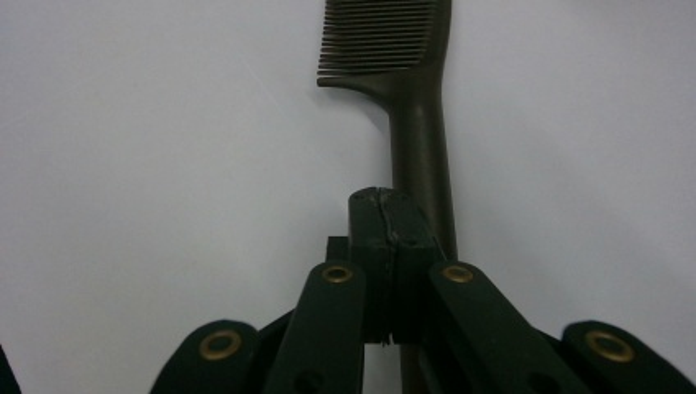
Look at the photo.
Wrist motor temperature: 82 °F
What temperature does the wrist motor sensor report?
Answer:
The wrist motor sensor reports 82 °F.
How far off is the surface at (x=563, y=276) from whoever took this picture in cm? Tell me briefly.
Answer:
Close to 11.9 centimetres.
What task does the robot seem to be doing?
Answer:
It seems to be reaching for or handling a dark comb on a pale surface.
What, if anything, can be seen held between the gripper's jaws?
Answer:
Nothing can be seen between the jaws, which look closed above the handle of a dark comb.
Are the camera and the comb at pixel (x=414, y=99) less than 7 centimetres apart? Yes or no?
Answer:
no
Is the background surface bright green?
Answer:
No, it's pale greyish white.
